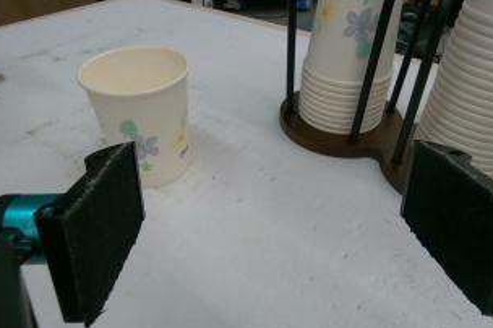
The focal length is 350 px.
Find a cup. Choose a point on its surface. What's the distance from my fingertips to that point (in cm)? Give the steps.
Where the fingertips would meet: pixel (272, 202), depth ≈ 11.2 cm
Cup: pixel (140, 111), depth ≈ 21.4 cm
Ahead = object depth - fingertip depth = 21.4 - 11.2 = 10.2 cm
Right of the fingertips ≈ -7.2 cm
Down from the fingertips ≈ -4.9 cm
Straight-line distance = sqrt(ahead^2 + right^2 + down^2) = sqrt(10.2^2 + (-7.2)^2 + (-4.9)^2) = 13.4 cm
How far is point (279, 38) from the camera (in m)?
0.49
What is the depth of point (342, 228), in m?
0.23
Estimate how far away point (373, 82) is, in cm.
26.0
